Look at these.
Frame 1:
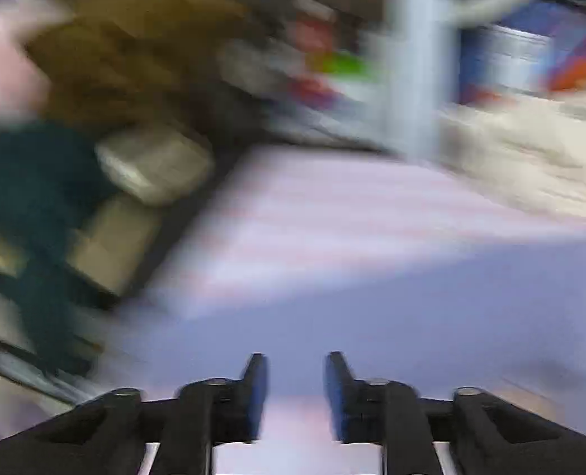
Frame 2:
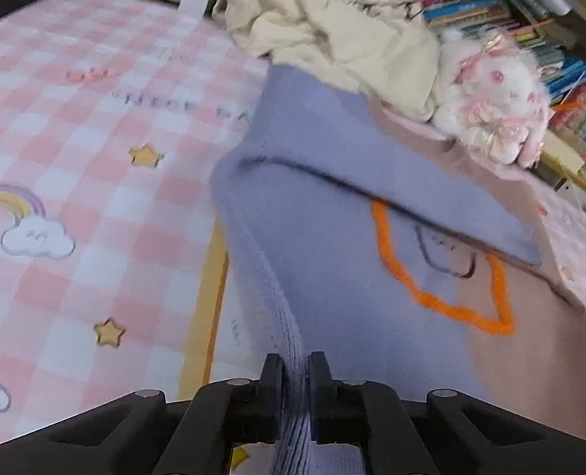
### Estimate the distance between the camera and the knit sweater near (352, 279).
Somewhere near 25.5cm.

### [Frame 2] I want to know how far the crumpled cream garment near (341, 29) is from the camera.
Around 49.6cm.

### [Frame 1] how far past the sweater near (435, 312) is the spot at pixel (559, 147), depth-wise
The gap is 12.7cm.

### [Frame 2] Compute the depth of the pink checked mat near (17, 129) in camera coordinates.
Looks like 25.0cm.

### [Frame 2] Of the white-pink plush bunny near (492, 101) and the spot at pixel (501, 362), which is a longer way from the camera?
Farther: the white-pink plush bunny near (492, 101)

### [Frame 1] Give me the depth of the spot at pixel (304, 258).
I'd say 34.1cm.

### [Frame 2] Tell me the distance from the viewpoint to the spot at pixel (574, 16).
That's 56.4cm.

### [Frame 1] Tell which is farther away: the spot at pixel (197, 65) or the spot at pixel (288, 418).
That would be the spot at pixel (197, 65).

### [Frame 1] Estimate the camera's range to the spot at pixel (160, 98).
38.6cm from the camera.

